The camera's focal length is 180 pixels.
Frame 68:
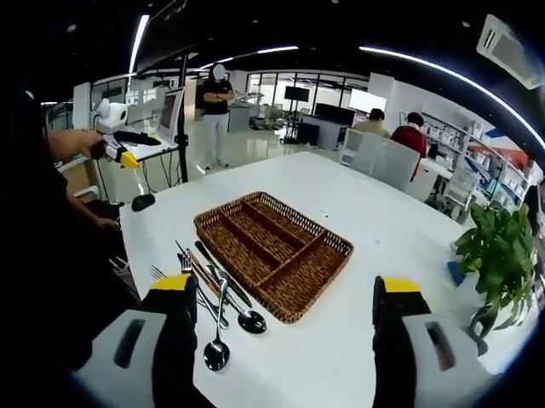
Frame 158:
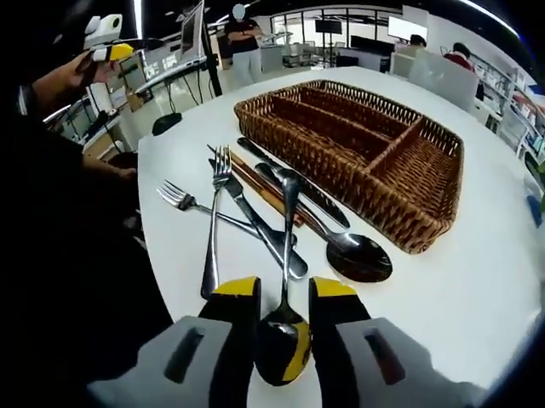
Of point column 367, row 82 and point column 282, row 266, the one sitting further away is point column 367, row 82.
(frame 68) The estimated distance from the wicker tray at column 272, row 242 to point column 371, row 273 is 0.28 meters.
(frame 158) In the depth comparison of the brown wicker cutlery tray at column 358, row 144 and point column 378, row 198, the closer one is point column 378, row 198.
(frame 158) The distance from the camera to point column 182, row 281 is 0.15 meters.
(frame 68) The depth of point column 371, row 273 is 0.41 meters.
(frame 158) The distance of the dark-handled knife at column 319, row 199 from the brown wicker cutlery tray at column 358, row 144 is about 0.10 meters.
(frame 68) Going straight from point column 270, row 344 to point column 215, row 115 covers 2.60 meters.
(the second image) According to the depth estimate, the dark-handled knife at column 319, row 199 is 0.20 meters from the camera.
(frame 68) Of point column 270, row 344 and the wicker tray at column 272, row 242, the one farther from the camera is the wicker tray at column 272, row 242.
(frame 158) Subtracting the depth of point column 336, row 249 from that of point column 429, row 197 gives 0.03 meters.
